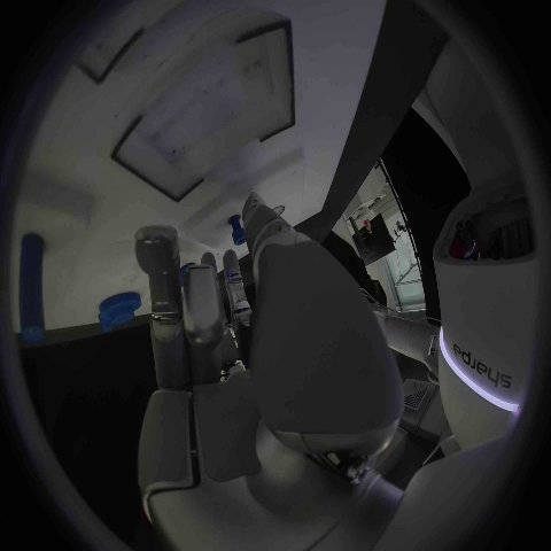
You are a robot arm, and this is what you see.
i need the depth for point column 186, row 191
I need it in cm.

6.6 centimetres

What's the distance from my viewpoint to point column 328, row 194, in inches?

8.4 inches

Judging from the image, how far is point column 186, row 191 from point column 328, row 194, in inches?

8.1 inches

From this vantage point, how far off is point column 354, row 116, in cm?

8.9 centimetres

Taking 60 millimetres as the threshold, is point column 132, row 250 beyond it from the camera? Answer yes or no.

Yes

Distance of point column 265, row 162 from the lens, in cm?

10.0 centimetres

